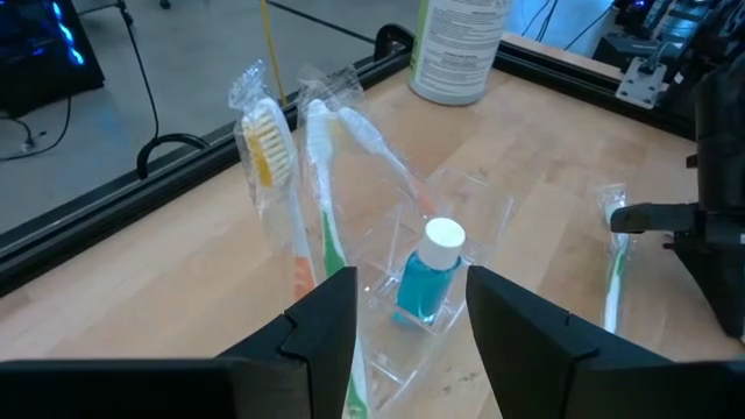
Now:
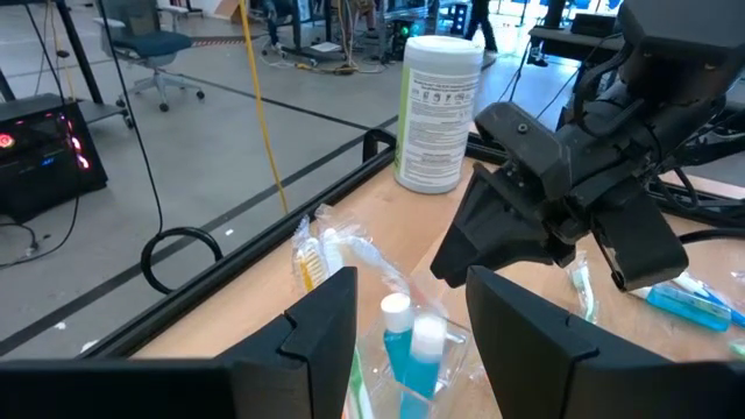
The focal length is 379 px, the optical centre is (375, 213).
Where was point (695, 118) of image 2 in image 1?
moved
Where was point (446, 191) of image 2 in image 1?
[467, 103]
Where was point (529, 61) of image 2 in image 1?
out of view
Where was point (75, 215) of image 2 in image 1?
[68, 114]
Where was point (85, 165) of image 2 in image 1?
[79, 61]
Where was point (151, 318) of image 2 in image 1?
[107, 214]
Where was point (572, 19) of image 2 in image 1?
out of view
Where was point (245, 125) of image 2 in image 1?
[251, 30]
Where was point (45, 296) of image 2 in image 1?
[44, 194]
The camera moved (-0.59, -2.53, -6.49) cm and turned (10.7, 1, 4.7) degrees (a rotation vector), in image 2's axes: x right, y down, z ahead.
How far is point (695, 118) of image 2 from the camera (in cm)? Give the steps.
Same point in image 1: it moved, so can't triangulate
Depth ≈ 21.6 cm
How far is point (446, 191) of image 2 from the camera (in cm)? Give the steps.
Same point in image 1: (467, 103)
Lens distortion: small
Without the rotation = (467, 103) rotated by (-10.7, -1, -4.7) degrees = (451, 170)
Parallax in y = 170 - 191 = -21 px
Pixels from centre = 170 - 213 = -43 px
Depth = (focal length · move down - pixels from centre · move ahead) / parallax = (379 · (-2.53) - (-43) · (-6.49)) / (-21) = (-958.87 - 279.07) / (-21) = -1237.94 / (-21) = 58.9 cm
